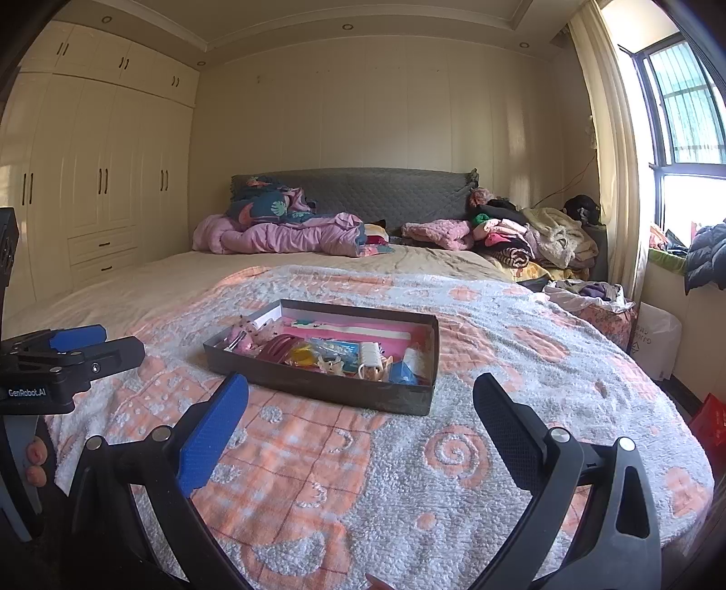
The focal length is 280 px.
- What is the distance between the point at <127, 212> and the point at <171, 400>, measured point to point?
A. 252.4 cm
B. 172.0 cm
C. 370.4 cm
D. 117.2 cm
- A
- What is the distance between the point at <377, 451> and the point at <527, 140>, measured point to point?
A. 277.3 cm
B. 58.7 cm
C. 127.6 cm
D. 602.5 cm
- A
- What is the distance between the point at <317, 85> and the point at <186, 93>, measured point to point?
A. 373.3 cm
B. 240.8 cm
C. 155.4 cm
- C
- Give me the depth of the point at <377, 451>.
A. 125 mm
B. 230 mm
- B
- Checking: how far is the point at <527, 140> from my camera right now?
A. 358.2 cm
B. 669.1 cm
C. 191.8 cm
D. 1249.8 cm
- C
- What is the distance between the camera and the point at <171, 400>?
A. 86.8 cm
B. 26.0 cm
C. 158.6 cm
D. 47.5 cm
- B
